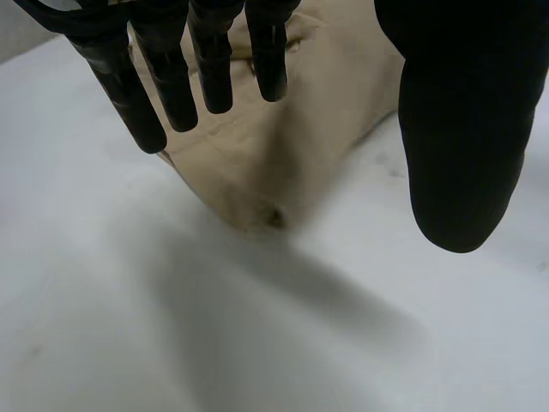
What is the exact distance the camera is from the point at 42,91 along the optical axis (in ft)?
1.40

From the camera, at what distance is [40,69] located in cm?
48.7

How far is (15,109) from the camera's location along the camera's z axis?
409 millimetres
